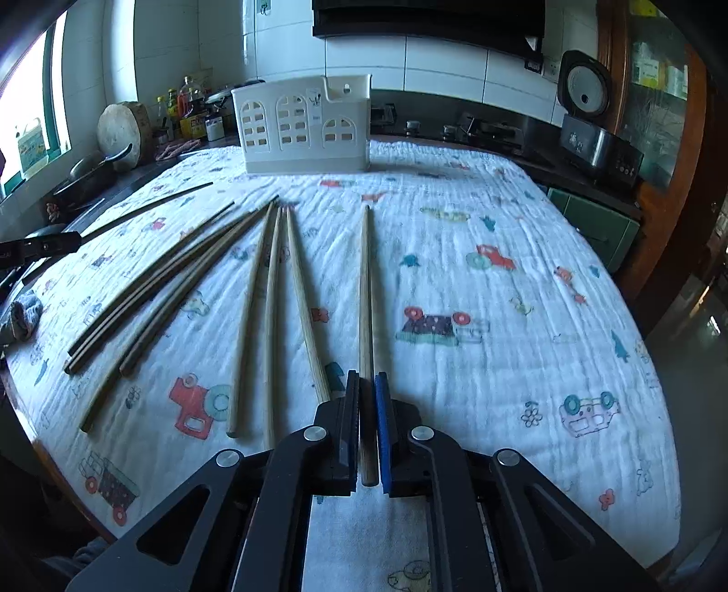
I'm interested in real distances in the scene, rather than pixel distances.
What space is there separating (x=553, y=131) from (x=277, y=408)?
137.6 cm

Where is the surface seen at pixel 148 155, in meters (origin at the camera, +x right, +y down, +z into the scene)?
(-0.782, -0.563, 0.676)

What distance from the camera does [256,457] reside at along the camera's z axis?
7.1cm

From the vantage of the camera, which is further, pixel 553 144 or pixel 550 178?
pixel 553 144

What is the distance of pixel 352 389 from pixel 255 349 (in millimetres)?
73

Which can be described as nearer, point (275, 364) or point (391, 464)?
point (391, 464)

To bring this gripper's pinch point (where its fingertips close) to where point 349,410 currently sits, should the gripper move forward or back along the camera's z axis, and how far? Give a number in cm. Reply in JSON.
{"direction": "back", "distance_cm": 3.7}

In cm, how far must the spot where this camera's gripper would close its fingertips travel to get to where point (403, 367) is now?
2.6

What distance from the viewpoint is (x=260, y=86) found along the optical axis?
26.5 cm

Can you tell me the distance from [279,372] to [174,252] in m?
0.186

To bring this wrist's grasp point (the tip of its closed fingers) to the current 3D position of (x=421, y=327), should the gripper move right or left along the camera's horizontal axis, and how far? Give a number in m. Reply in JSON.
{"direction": "right", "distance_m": 0.033}

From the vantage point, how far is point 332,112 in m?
0.292

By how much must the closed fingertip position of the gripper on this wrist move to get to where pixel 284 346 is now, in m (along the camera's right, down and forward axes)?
(-0.045, -0.016, 0.023)

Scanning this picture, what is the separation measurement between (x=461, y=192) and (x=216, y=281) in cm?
29.3

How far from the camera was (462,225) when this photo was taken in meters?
0.250

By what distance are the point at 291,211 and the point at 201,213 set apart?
0.404 ft

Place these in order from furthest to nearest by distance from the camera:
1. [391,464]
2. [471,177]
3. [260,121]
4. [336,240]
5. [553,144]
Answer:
[553,144]
[471,177]
[260,121]
[336,240]
[391,464]

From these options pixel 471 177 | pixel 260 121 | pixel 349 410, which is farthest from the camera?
pixel 471 177

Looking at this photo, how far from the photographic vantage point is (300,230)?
238 mm

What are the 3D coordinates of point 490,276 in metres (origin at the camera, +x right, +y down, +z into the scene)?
(0.097, -0.026, 0.197)

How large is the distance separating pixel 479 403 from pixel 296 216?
0.225m

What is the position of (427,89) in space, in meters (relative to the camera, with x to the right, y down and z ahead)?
(0.265, -0.896, 0.859)

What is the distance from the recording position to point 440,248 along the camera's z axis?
0.723ft

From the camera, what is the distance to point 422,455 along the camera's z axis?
7.3cm

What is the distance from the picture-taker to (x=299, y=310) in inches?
6.55

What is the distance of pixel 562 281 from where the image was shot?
0.197 meters

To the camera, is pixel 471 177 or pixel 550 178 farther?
pixel 550 178
